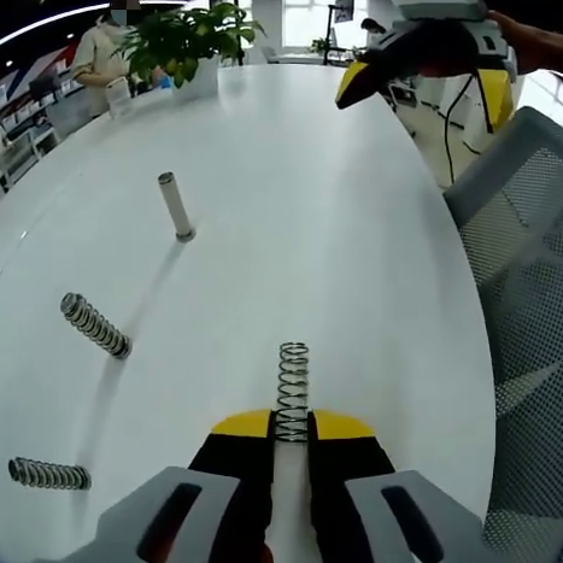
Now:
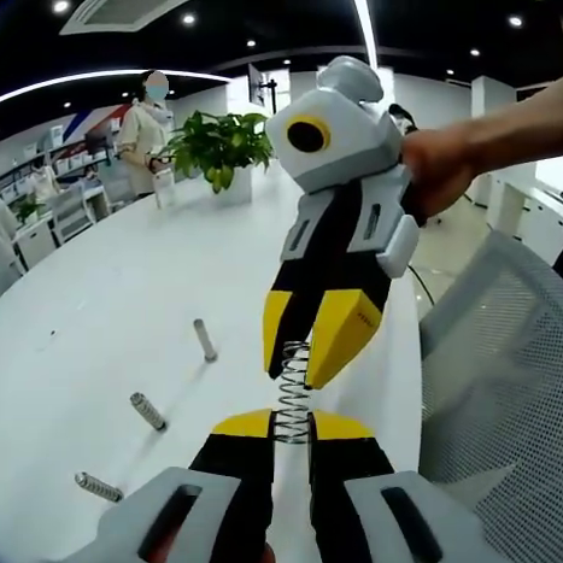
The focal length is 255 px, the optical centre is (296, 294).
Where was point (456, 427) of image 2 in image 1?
[494, 318]
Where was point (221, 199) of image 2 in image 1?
[183, 94]
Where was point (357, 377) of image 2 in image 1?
[393, 244]
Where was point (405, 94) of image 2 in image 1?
[381, 12]
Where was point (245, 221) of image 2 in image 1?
[213, 107]
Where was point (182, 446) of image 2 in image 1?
[155, 374]
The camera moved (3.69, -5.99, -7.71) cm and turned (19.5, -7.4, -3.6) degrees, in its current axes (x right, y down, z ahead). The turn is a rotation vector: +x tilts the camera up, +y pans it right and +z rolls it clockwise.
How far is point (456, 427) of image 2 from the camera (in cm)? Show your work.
In image 1: (494, 318)
Lens distortion: too large to triangulate
Depth ≈ 24.0 cm
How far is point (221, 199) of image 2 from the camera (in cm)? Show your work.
In image 1: (183, 94)
Lens distortion: too large to triangulate
Depth ≈ 74.9 cm
